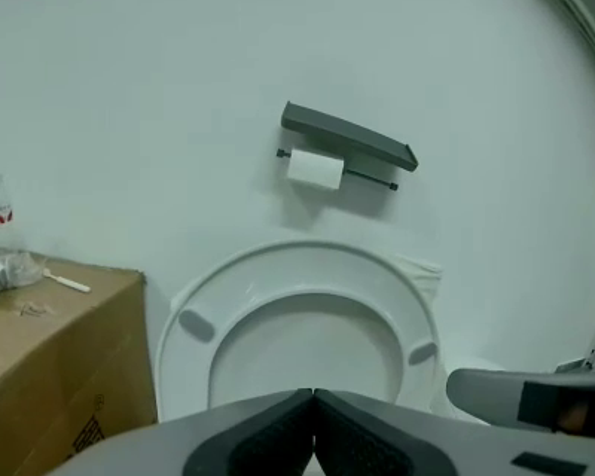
[request] Quick check: how far is pixel (x=137, y=369) from the grey toilet-paper holder at (x=347, y=140), in centimeters?
[reply] 70.3 centimetres
[request] i need the depth for pixel (x=137, y=369)
Report lengths in centimeters.
[reply] 43.4 centimetres
[request] Pixel (x=179, y=430) to pixel (x=195, y=148), how far, in centimeters?
[reply] 51.6 centimetres
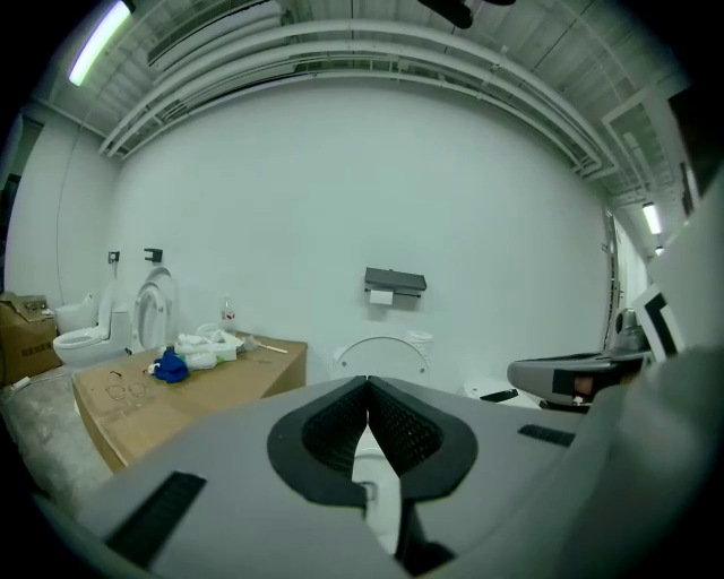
[request] Quick check: how far is the toilet at (x=385, y=356) from pixel (x=334, y=231), in centimeters?
[reply] 62.4 centimetres
[request] i need the depth for the toilet at (x=385, y=356)
Report lengths in centimeters.
[reply] 56.3 centimetres
[request] Pixel (x=233, y=345) to pixel (x=500, y=239), how far, in centimeters?
[reply] 146.6 centimetres
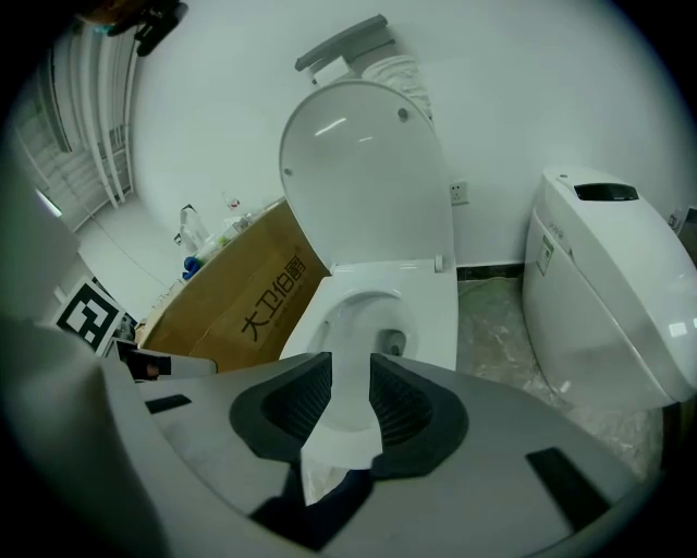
[request] Quick check: how far is the toilet seat at (x=432, y=317) from the lid at (x=365, y=176), in centimeters?
[reply] 29.2 centimetres
[request] i need the depth for pixel (x=405, y=129)
Report lengths in centimeters.
[reply] 20.8 centimetres
[request] Pixel (x=405, y=129) to pixel (x=215, y=242), how far, in centimeters?
[reply] 76.2 centimetres
